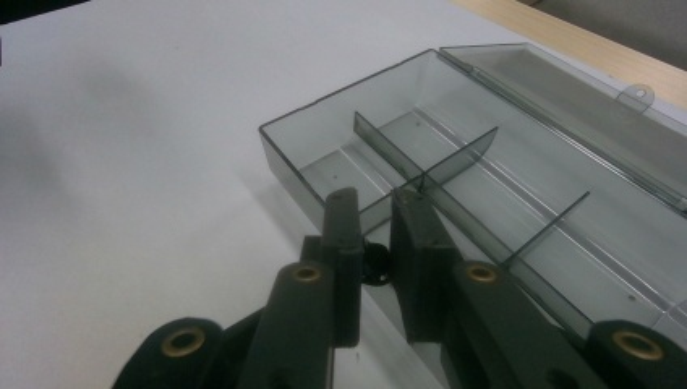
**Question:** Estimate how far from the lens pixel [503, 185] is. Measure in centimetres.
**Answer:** Approximately 21.2 cm

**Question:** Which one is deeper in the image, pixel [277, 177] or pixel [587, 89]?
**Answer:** Pixel [587, 89]

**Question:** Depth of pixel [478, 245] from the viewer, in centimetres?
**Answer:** Approximately 18.1 cm

